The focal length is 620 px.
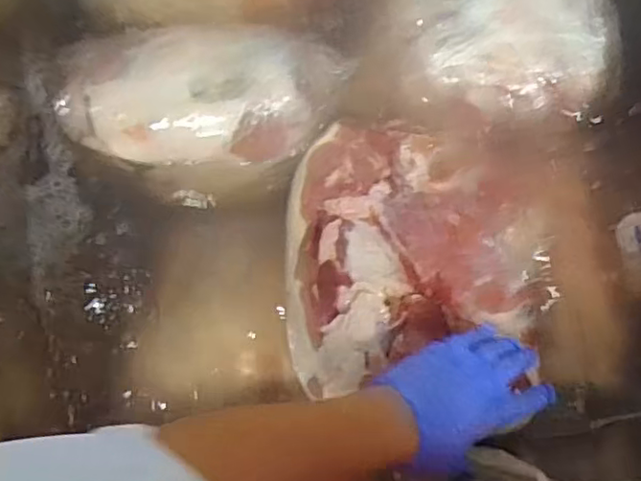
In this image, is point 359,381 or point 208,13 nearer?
point 359,381

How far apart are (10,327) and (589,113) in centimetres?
66.5

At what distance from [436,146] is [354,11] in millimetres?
177

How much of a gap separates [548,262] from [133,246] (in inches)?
17.93

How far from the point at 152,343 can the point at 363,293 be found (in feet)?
0.832

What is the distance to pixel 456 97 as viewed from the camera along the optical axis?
68.6cm

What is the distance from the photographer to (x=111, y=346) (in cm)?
68.8

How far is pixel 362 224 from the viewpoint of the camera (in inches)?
24.69

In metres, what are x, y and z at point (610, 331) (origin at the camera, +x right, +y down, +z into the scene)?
(0.328, 0.102, 0.702)

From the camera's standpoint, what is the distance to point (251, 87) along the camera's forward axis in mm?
652

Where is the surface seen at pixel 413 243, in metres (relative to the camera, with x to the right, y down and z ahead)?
(0.095, 0.003, 0.638)

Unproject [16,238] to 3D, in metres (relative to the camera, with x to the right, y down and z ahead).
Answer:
(-0.368, -0.003, 0.752)

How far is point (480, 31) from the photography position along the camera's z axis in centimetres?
67.7

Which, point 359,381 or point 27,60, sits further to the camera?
point 27,60

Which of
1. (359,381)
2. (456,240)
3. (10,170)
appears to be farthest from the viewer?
(10,170)

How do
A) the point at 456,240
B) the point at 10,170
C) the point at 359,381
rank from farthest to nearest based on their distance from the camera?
the point at 10,170 > the point at 456,240 > the point at 359,381

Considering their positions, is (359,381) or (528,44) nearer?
(359,381)

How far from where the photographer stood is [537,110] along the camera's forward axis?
672 millimetres

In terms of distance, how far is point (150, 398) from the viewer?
673 mm

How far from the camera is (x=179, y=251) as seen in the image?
28.32 inches

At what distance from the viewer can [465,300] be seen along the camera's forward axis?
638 millimetres

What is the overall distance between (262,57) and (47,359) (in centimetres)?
40.0

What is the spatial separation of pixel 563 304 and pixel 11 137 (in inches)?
26.31
